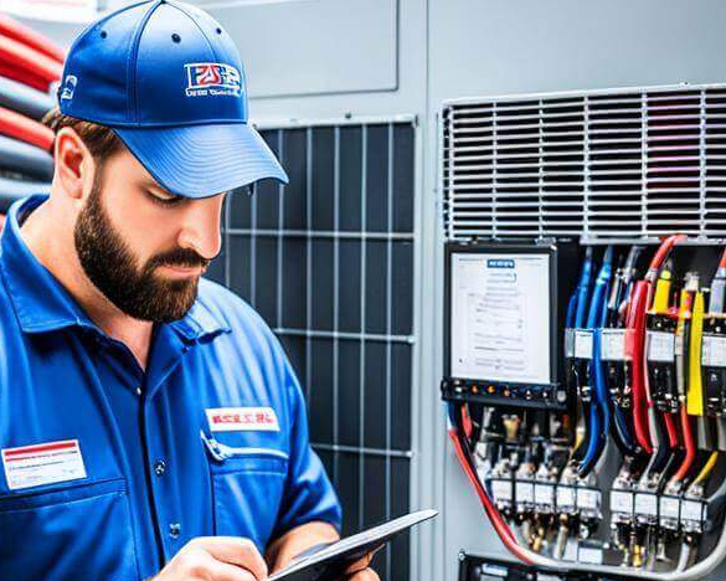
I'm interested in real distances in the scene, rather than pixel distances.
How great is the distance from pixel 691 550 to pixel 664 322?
12.7 inches

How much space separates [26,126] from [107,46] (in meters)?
0.91

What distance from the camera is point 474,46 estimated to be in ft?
6.95

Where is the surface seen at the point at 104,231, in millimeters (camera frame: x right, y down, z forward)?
(-275, -63, 1445)

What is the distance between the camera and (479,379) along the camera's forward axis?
81.1 inches

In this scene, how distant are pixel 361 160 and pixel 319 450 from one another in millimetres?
486

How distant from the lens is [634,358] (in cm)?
190

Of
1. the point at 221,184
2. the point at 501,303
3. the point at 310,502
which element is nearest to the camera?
the point at 221,184

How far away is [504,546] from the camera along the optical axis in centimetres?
209

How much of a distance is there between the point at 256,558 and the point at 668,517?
80 cm

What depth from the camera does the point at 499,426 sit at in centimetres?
207

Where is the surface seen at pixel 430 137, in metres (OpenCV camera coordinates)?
(0.10, -0.24, 2.16)

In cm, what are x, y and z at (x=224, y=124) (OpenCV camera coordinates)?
(-15, -18, 148)

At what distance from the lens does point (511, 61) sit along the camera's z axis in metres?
2.08

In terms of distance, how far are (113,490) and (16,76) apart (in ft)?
3.65

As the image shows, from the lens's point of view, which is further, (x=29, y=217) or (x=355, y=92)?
(x=355, y=92)

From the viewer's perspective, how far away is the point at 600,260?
6.57 ft

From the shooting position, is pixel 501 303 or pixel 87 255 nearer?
pixel 87 255

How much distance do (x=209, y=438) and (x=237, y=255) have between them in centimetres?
81

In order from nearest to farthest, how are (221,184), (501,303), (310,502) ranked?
1. (221,184)
2. (310,502)
3. (501,303)

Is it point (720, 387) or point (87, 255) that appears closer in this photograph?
point (87, 255)

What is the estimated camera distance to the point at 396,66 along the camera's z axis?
7.22ft

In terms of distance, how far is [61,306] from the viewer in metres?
1.46
